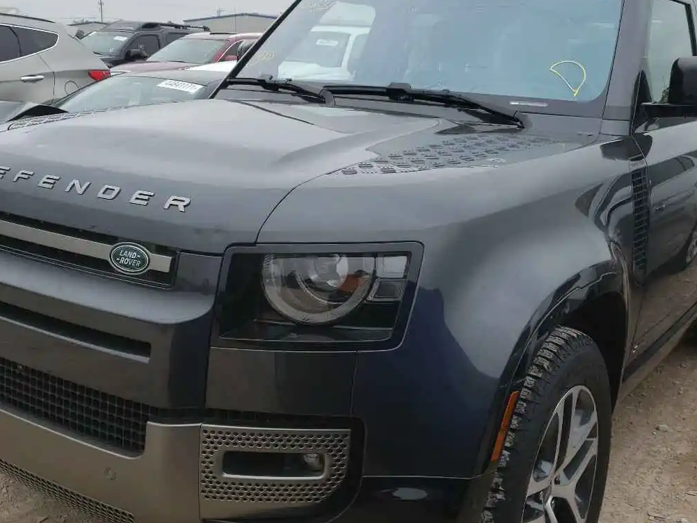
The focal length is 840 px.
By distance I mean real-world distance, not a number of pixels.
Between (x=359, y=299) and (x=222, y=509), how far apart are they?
0.54 m

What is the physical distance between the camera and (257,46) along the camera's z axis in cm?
352

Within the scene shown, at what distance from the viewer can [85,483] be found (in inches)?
77.0

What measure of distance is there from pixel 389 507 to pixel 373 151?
2.98 ft

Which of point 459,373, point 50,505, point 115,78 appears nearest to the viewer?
point 459,373

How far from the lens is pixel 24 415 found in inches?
81.2

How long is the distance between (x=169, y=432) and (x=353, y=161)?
778 mm

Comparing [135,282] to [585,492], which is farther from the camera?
[585,492]

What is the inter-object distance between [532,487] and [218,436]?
0.82 meters

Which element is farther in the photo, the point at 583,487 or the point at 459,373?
the point at 583,487

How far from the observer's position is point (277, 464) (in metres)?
1.83

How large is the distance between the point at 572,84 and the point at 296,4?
1.39 metres

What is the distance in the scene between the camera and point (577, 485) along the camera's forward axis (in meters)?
2.38

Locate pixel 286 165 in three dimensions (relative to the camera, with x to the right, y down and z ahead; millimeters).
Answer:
(-150, -232, 2009)

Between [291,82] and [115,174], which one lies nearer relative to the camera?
[115,174]

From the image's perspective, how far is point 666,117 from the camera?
2.98m

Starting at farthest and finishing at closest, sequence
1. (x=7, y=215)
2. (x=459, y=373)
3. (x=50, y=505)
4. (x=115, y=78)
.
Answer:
(x=115, y=78), (x=50, y=505), (x=7, y=215), (x=459, y=373)

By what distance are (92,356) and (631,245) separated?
5.23 feet

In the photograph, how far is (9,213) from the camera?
2078 mm

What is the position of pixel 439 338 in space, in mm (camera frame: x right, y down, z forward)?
(190, 160, 1765)

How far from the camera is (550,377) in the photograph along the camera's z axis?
6.63ft

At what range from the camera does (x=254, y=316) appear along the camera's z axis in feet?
5.86

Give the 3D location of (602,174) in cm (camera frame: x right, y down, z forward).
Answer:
(74, -25, 241)
